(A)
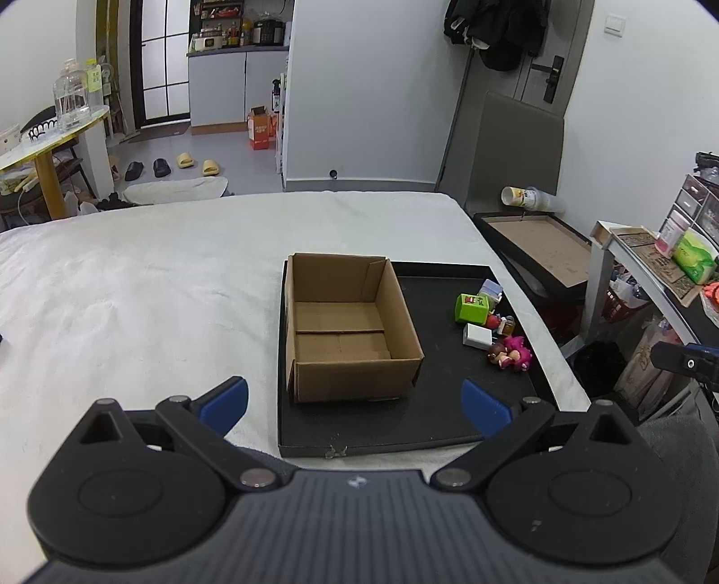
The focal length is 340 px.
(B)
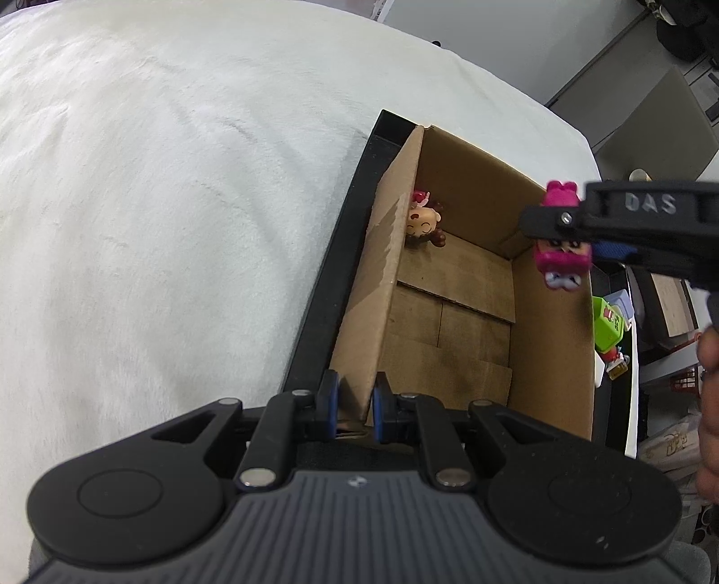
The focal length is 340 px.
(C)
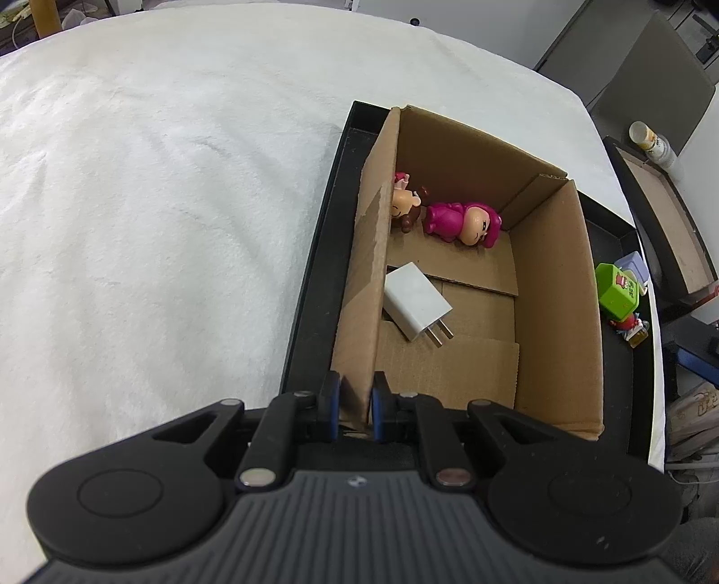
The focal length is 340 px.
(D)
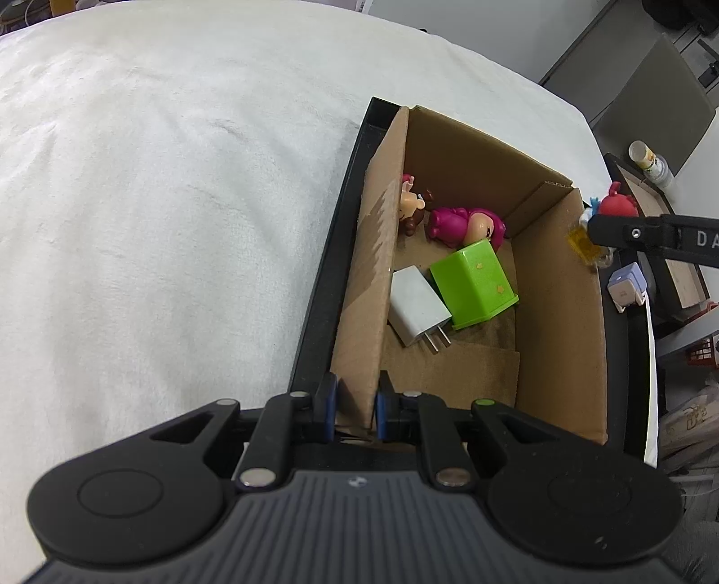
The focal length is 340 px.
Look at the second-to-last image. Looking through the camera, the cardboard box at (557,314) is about 19.9 cm away.
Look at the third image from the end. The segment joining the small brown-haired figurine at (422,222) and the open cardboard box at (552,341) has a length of 13.0 cm.
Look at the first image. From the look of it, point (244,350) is 45.3 cm from the camera.
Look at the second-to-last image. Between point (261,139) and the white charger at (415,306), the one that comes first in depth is the white charger at (415,306).
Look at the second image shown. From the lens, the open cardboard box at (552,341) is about 21.1 cm away.
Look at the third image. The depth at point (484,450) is 7.6 cm.
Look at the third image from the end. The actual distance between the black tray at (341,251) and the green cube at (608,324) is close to 29.1 cm.
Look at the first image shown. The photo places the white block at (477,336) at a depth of 50.6 cm.
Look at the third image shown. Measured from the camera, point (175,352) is 19.4 cm away.
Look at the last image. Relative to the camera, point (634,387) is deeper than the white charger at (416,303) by 8.0 cm.
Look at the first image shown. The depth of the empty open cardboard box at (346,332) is 49.3 cm.
